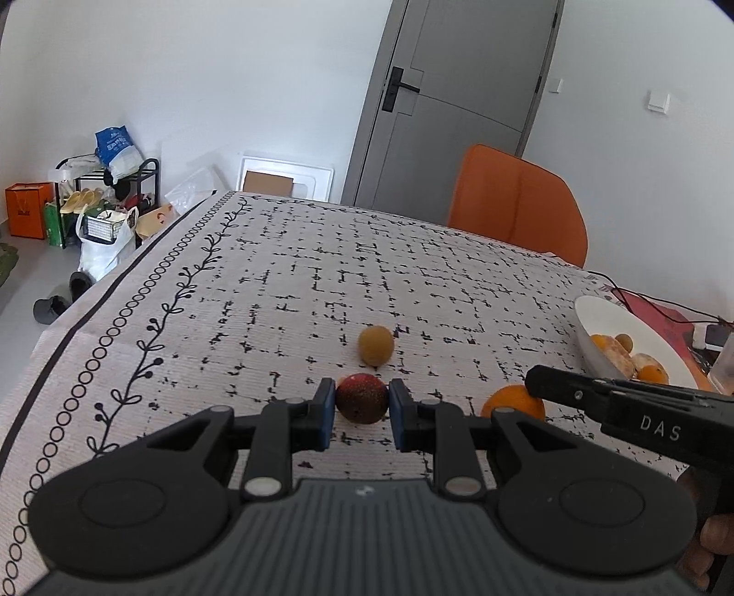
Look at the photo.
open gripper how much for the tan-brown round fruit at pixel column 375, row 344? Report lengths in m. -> about 0.025m
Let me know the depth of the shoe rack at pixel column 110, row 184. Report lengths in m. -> about 1.296m
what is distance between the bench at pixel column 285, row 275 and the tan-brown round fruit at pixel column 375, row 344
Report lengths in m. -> about 0.120m
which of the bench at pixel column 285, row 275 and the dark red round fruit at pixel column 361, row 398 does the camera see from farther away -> the bench
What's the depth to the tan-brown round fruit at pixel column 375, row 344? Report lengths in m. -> about 0.228m
